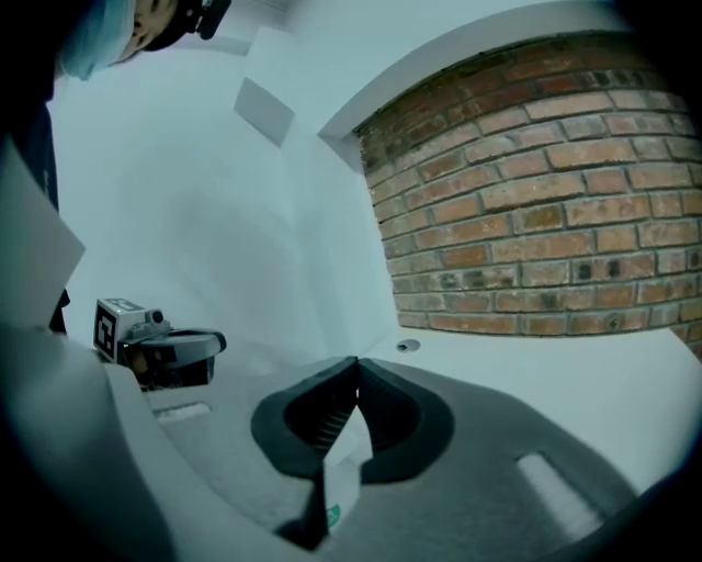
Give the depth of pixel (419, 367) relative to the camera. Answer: 338 mm
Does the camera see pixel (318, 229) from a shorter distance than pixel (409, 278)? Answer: yes
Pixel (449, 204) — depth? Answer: 359 mm
